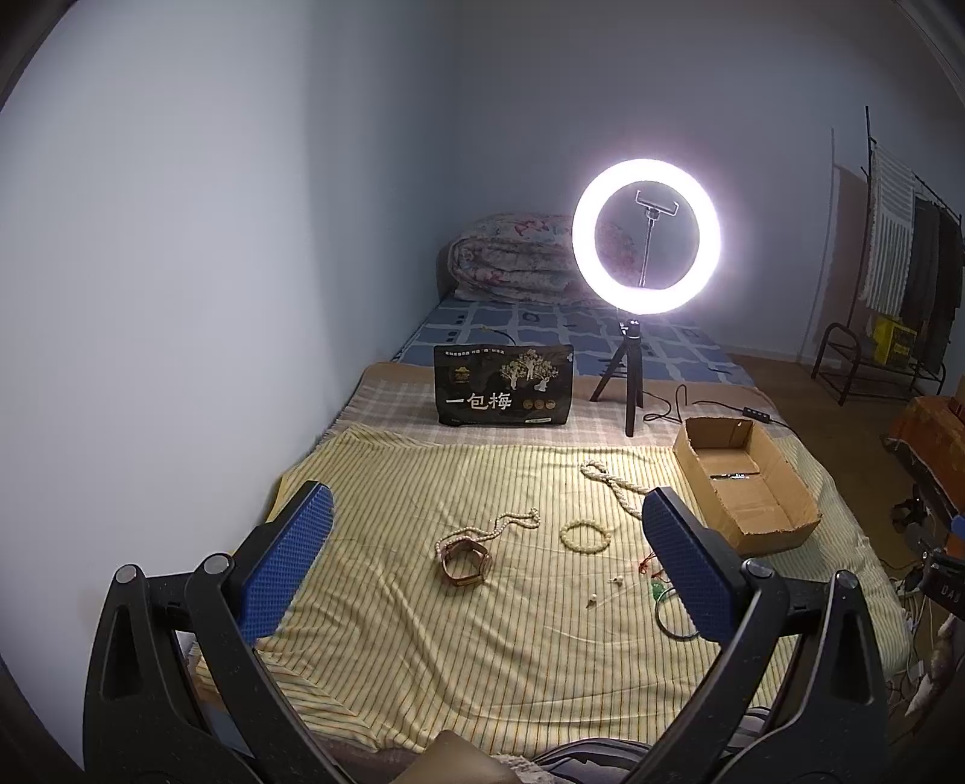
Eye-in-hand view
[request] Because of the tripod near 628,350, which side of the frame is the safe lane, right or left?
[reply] Left.
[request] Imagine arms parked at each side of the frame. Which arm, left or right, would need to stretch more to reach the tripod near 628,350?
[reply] Left.
